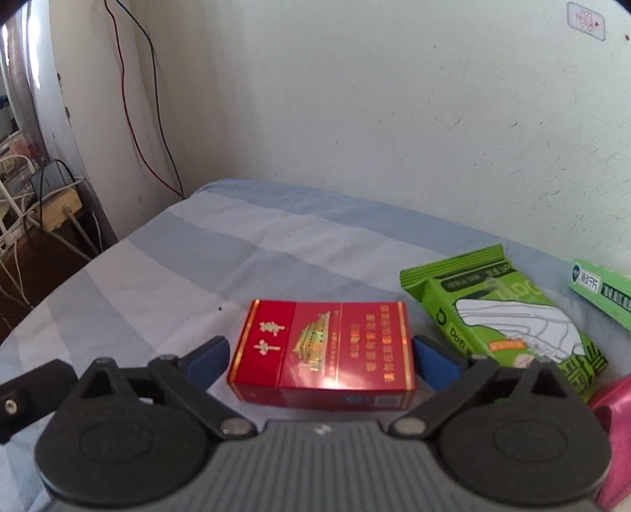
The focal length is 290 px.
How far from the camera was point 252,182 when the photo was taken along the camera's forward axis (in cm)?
33.2

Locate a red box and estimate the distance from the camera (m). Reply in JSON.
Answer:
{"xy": [323, 349], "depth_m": 0.131}

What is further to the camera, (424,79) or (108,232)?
(108,232)

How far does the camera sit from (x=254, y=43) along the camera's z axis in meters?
0.235

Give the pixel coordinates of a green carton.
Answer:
(603, 292)

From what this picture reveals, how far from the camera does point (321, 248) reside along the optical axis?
224mm

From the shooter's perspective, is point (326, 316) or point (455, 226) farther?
point (455, 226)

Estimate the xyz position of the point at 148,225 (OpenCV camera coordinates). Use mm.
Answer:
(-192, -52, 280)

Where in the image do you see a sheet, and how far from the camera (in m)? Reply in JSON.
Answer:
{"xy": [166, 276], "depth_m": 0.214}

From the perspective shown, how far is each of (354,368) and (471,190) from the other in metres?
0.193

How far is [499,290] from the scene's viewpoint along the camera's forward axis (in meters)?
0.144

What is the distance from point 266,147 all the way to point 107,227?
0.312m

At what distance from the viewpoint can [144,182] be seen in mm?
422

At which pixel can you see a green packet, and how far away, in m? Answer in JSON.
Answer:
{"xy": [501, 315], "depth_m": 0.129}

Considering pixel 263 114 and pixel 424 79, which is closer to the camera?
pixel 424 79

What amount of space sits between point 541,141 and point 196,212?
33.0 cm

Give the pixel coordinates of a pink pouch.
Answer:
(615, 410)

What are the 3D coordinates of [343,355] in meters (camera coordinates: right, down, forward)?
(0.009, 0.037, 0.128)

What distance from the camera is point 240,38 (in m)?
0.236

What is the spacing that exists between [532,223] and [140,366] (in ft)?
1.047

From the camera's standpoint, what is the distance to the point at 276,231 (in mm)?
246

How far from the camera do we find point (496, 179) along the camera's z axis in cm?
20.9
